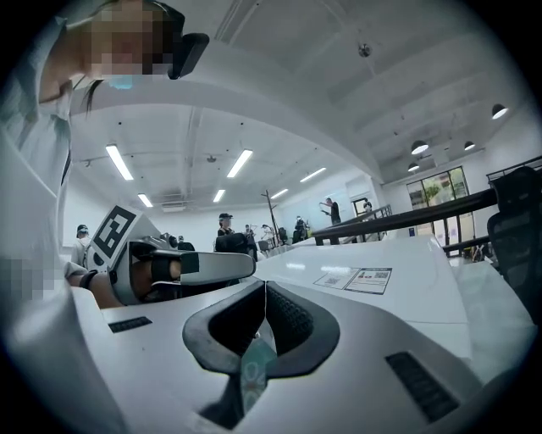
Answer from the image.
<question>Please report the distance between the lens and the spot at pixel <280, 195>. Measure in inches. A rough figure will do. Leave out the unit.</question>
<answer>239</answer>
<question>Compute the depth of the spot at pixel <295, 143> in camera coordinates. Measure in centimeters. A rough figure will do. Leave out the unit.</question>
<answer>356</answer>
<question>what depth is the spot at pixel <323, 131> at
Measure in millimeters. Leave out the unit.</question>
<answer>1436</answer>
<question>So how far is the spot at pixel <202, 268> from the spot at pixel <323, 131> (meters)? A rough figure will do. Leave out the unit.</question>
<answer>1.95</answer>
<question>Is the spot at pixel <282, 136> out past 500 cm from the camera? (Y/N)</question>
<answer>N.</answer>
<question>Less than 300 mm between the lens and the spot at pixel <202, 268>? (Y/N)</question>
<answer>Y.</answer>
